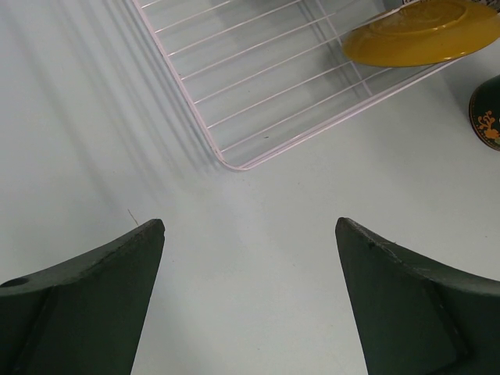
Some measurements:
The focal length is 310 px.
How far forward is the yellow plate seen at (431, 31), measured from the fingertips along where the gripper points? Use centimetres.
20.7 cm.
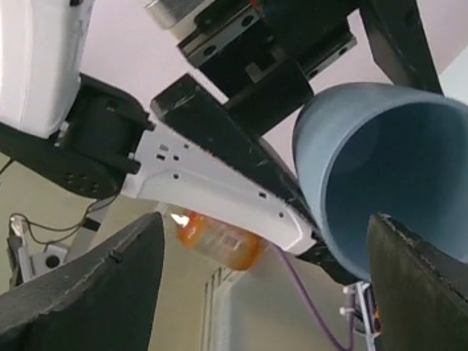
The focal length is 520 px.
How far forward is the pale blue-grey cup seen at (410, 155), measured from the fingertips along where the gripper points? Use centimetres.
8.3 cm.
